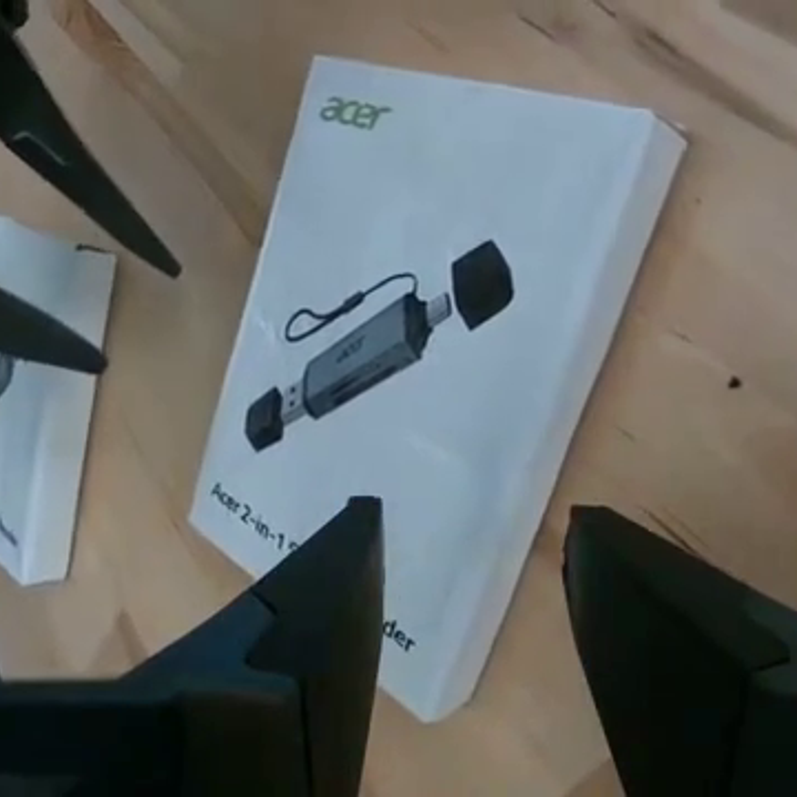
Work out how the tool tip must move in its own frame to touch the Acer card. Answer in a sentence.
Along the gripper's own axes, the Acer card is offset from the fingertips by 0.9cm to the left, 1.3cm up and 3.1cm forward.
